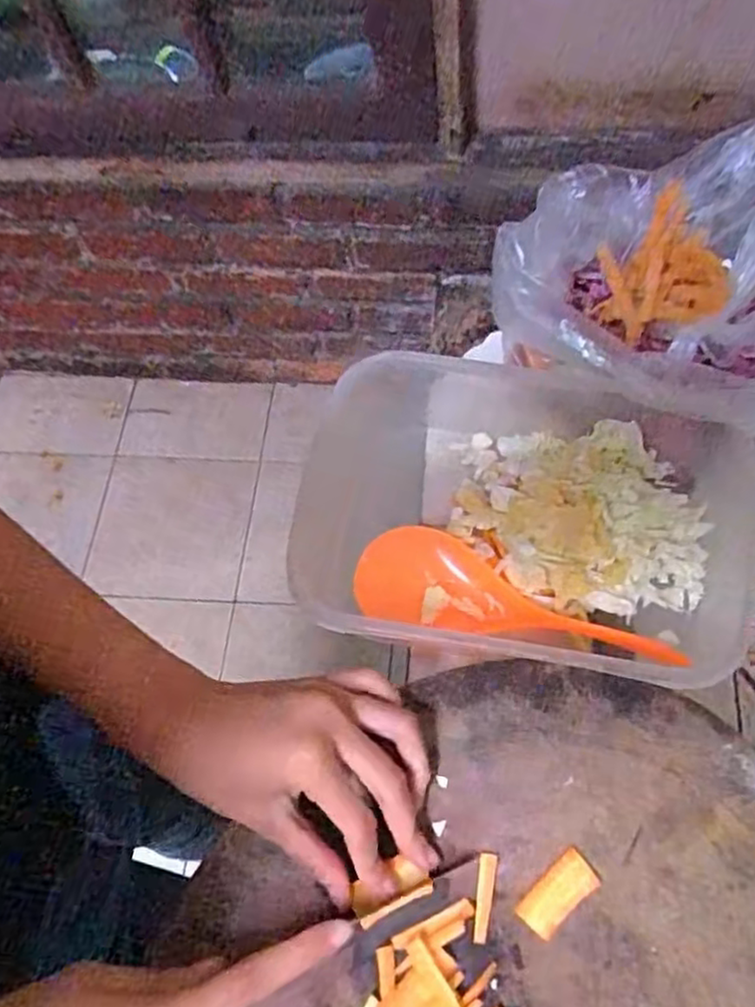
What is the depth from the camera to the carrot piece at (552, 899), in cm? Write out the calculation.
Edges: (588, 861), (526, 926)
Real span parallel to the image plane ≈ 4.1 cm
Span in pixels = sqrt((588 - 526)^2 + (926 - 861)^2) = 90 px
Focal length ≈ 690 px
Depth = focal length * real span / span in pixels = 690 * 4.1 / 90 = 31.4 cm
